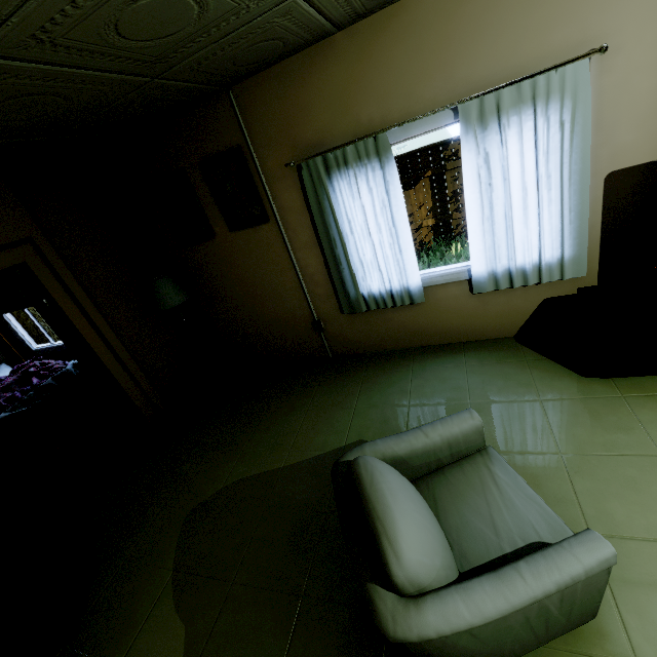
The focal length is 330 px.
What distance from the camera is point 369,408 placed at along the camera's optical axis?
3.03 metres

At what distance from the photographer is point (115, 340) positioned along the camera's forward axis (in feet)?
11.4

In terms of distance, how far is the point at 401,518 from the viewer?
1.21 metres

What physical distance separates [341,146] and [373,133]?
0.89 feet

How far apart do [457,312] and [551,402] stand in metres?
1.16

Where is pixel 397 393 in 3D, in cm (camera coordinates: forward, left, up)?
(307, -65, -61)

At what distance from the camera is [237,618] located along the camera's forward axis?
1.89 metres

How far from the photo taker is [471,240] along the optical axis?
284 centimetres

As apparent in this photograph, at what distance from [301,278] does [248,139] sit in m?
1.36

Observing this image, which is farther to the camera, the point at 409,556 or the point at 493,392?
the point at 493,392

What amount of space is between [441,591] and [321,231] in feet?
9.11

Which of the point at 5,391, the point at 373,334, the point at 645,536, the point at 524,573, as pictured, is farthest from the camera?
the point at 5,391

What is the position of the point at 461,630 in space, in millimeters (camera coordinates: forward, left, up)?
(1028, -416, -946)

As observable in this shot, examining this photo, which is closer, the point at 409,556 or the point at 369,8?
the point at 409,556

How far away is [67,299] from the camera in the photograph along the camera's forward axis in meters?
3.11

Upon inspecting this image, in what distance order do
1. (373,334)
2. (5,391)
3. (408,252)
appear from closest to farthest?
1. (408,252)
2. (373,334)
3. (5,391)

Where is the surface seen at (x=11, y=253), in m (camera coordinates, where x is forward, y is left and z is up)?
(2.77, 2.67, 0.64)

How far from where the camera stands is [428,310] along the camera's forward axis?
335 centimetres

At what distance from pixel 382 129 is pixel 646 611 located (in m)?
3.15

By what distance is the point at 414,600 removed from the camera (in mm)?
1098

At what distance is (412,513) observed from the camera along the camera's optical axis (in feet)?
4.10

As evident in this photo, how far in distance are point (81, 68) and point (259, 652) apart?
3082 mm

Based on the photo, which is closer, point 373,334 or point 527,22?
point 527,22
